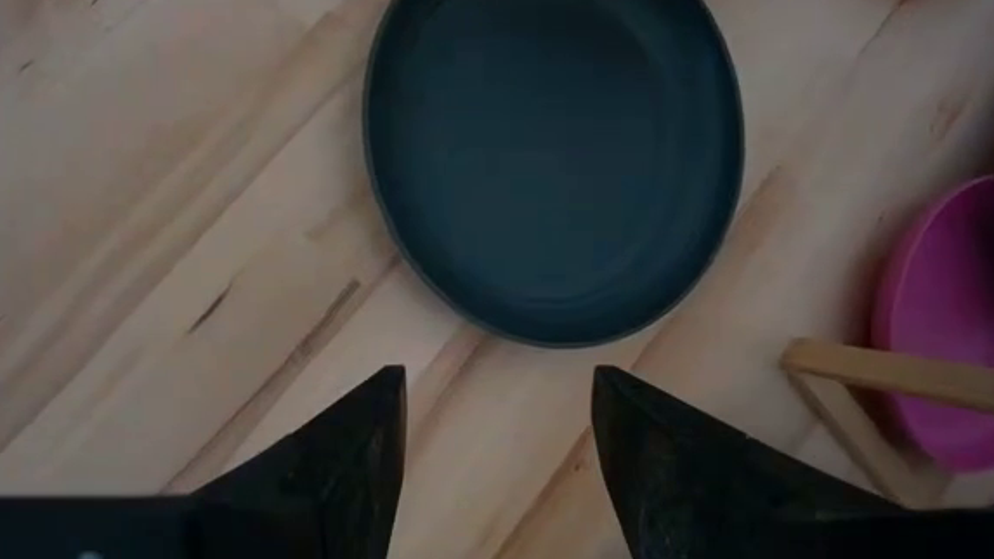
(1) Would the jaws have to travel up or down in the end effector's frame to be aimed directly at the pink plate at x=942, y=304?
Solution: Down
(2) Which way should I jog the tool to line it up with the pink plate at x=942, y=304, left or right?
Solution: Right
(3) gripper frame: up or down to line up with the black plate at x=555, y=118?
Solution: Up
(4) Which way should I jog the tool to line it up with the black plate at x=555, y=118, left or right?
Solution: Right
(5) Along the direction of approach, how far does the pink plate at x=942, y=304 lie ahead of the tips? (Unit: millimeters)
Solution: 263 millimeters
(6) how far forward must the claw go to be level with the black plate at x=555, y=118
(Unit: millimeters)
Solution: 195 millimeters
